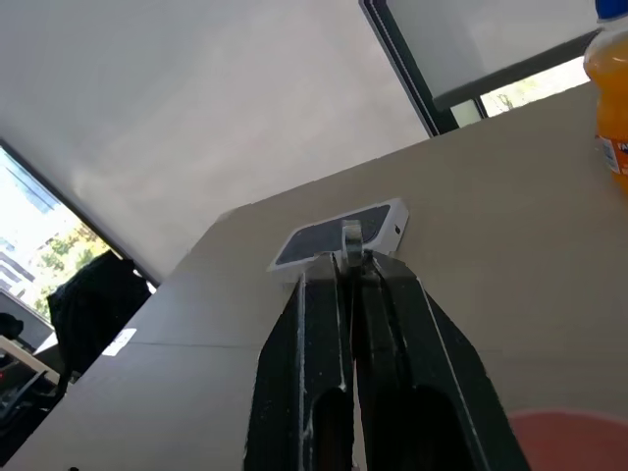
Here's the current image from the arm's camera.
Question: Depth to the spot at pixel (x=393, y=305), please.
Answer: 71 millimeters

Question: If I'm looking through this camera, how far away is the spot at pixel (x=379, y=19)?
Answer: 683 millimeters

Question: How far apart are the spot at pixel (x=459, y=44) and the spot at pixel (x=393, y=305) in real space, point to point?
Answer: 699 millimeters

Question: Where along the depth axis is the spot at pixel (x=334, y=292), counting from the camera?
Answer: 75 millimeters

Question: Work out whether the spot at pixel (x=536, y=107) or the spot at pixel (x=459, y=44) is the more distant one.
Answer: the spot at pixel (x=459, y=44)

Question: Where along the depth axis is the spot at pixel (x=183, y=279), counting from the camera?
Answer: 808 millimeters

